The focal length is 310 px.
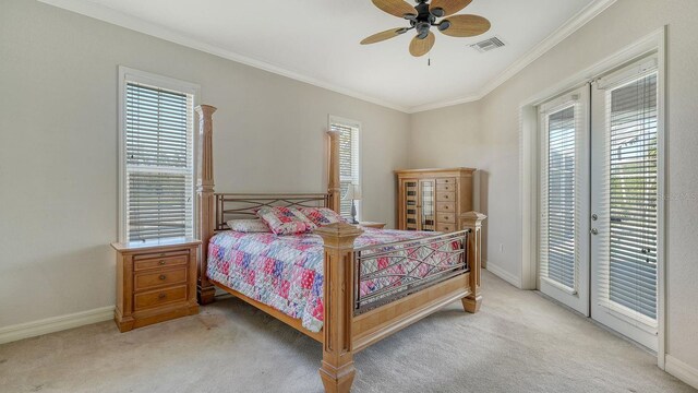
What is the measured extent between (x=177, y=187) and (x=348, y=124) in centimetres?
272

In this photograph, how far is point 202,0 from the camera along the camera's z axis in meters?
2.72

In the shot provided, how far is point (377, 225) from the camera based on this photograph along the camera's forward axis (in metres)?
4.60

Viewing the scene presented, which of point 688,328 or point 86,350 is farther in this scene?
point 86,350

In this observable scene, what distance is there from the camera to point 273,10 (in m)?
2.85

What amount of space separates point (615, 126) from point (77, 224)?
187 inches

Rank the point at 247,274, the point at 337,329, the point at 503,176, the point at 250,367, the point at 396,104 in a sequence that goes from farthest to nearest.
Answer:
the point at 396,104, the point at 503,176, the point at 247,274, the point at 250,367, the point at 337,329

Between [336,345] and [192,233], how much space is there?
2.38m

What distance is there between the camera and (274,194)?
404 centimetres

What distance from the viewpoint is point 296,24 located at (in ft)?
10.1

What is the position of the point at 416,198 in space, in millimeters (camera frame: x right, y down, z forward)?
(1181, 29, 5512)

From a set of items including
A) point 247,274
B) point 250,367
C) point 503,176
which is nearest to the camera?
point 250,367

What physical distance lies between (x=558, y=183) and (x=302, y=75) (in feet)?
11.4

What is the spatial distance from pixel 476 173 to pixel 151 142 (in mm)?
4573

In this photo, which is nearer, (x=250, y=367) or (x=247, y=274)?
(x=250, y=367)

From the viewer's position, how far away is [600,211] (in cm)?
283

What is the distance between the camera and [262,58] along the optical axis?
152 inches

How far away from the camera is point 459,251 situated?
3.03 metres

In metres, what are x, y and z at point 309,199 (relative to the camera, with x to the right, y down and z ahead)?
(-0.57, 0.04, 4.45)

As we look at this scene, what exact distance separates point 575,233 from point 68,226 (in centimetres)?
476

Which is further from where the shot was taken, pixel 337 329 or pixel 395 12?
pixel 395 12

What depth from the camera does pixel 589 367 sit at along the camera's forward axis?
7.07 ft

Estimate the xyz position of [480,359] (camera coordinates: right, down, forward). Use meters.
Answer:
(0.94, 1.17, 2.25)
